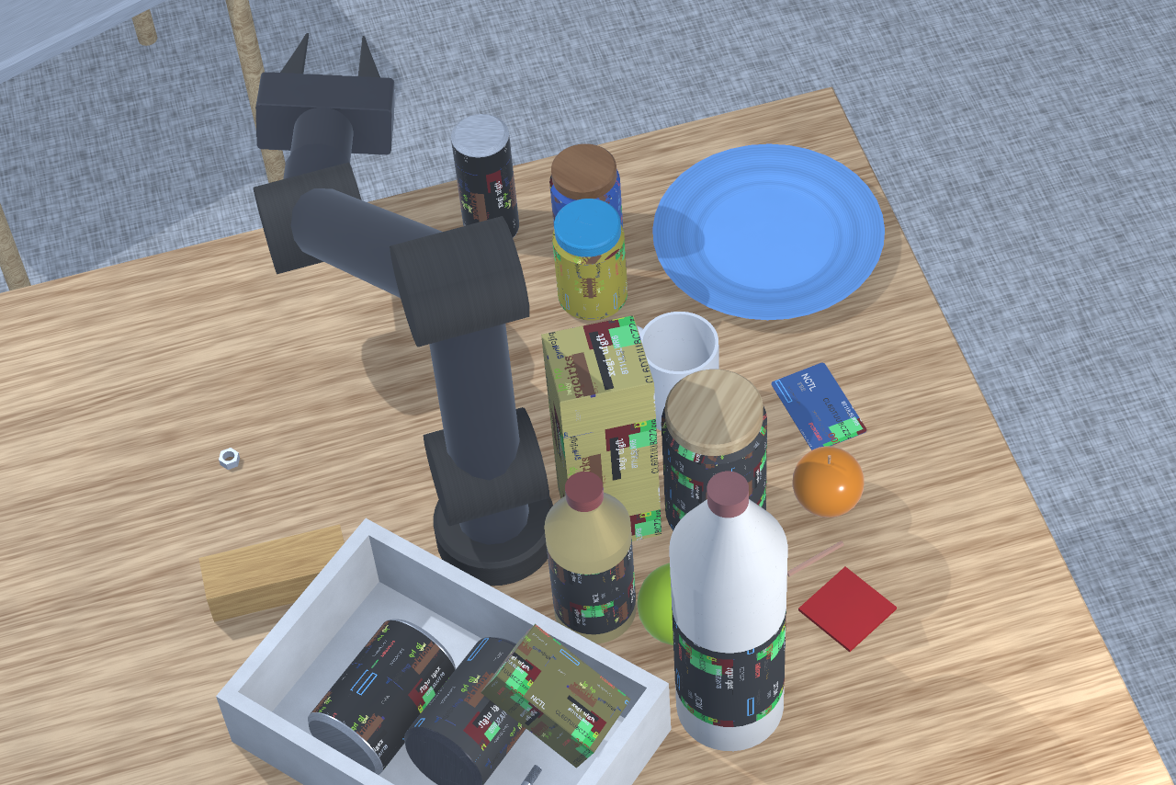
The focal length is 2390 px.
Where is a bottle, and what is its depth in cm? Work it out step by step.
Pixel: (591, 561)
Edges: (549, 560), (632, 554)
Size in the image = √((632 − 549)² + (560 − 554)²) = 83 px
Actual size ≈ 6.7 cm
Distance = focal length × actual size ÷ size in the image = 2390 × 6.7 ÷ 83 = 192.9 cm
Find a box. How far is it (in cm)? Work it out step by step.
Pixel: (605, 415)
Edges: (552, 437), (655, 425)
Size in the image = √((655 − 552)² + (437 − 425)²) = 104 px
Actual size ≈ 8.8 cm
Distance = focal length × actual size ÷ size in the image = 2390 × 8.8 ÷ 104 = 202.2 cm
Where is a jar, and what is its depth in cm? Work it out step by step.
Pixel: (590, 259)
Edges: (555, 261), (625, 257)
Size in the image = √((625 − 555)² + (261 − 257)²) = 70 px
Actual size ≈ 6.3 cm
Distance = focal length × actual size ÷ size in the image = 2390 × 6.3 ÷ 70 = 215.1 cm
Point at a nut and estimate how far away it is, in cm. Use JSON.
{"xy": [227, 454], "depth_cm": 213.6}
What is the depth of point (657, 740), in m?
1.932
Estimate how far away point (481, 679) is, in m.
1.897
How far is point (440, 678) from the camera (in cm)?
193.2
